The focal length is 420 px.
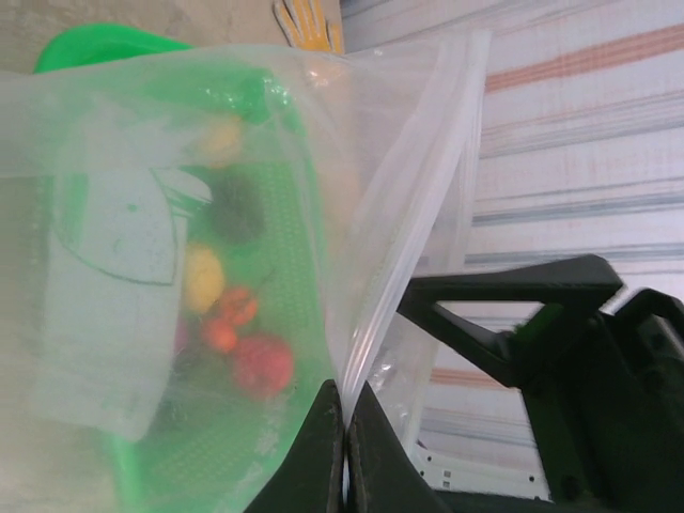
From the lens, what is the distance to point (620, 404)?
0.148 meters

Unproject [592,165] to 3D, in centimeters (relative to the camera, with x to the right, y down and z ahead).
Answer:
(39.7, -13.8, 64.3)

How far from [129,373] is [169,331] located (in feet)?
0.138

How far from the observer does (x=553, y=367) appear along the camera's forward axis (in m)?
0.170

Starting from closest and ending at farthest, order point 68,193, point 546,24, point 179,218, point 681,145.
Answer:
point 68,193
point 179,218
point 681,145
point 546,24

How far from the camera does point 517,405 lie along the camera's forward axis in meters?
0.754

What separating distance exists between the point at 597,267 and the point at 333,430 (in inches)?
4.72

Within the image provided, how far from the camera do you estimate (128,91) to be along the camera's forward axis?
1.086 feet

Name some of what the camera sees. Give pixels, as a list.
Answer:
- zipper [412,229]

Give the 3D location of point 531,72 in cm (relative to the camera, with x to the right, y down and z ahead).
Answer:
(31.2, -29.2, 66.4)

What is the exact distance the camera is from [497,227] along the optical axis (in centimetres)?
72.5

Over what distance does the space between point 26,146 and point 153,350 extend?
175 millimetres

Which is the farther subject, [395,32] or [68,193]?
[395,32]

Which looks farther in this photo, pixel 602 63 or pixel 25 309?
pixel 602 63

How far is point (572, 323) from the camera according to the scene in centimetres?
15.1

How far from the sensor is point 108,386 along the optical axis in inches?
12.38

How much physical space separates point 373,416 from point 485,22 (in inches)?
30.43

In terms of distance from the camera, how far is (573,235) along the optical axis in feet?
2.195
